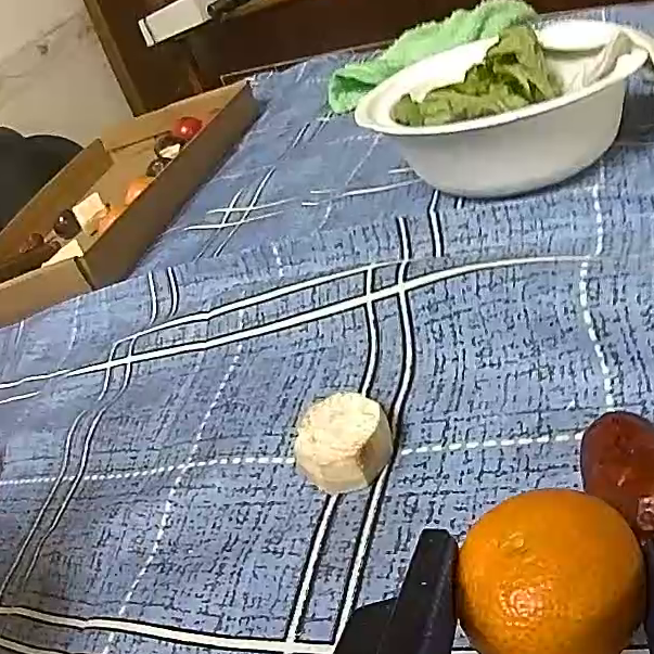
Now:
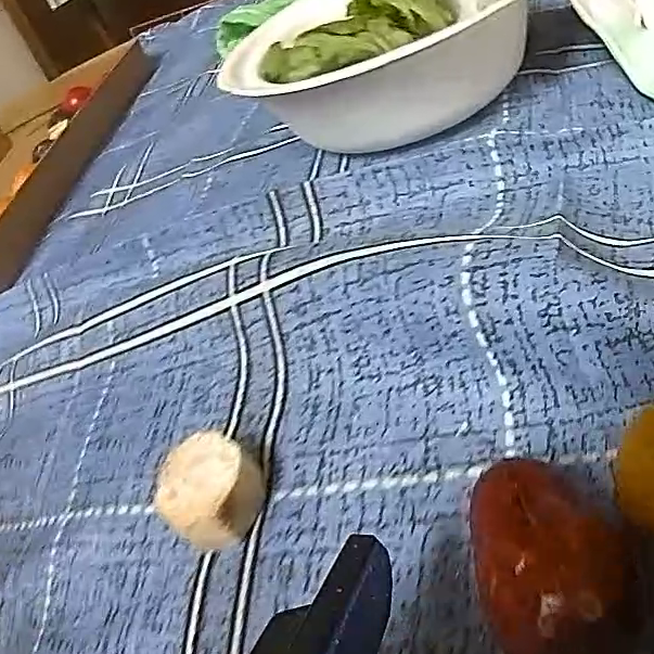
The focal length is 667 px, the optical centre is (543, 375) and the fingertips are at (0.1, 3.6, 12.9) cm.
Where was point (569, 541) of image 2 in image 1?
out of view
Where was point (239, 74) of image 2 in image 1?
[372, 116]
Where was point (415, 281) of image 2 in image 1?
[540, 287]
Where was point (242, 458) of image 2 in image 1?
[380, 414]
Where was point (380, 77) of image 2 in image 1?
[500, 132]
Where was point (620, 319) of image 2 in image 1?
out of view
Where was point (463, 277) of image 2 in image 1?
[581, 284]
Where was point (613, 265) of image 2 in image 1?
out of view
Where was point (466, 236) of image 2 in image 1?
[580, 258]
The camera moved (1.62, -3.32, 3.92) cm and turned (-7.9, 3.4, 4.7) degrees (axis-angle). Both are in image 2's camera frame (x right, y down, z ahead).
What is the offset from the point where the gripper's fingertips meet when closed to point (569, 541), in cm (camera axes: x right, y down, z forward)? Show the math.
Same point in image 1: out of view, so can't triangulate
Estimated depth ≈ 11.6 cm
Right of the camera = (x − centre x) × depth / focal length = (569 − 543) × 11.6 / 667 = 0.5 cm
Down from the camera = (y − centre y) × depth / focal length = (541 − 375) × 11.6 / 667 = 2.9 cm
From the fingertips = (right, down, depth) − fingertips = (0.5, 2.9, 11.6) − (0.1, 3.6, 12.9) = (0.4, -0.7, -1.3) cm
Would the fingertips close on that exact spot? maybe
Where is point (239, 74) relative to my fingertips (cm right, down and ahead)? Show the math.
Same point in image 1: (372, 116)
Lens distortion: too large to triangulate
Estimated depth ≈ 24.5 cm
Right of the camera ≈ -13.1 cm
Down from the camera ≈ -13.0 cm
From the fingertips = (right, down, depth) − fingertips = (-13.1, -13.0, 24.5) − (0.1, 3.6, 12.9) = (-13.2, -16.6, 11.6) cm
Would the fingertips close on that exact spot? no
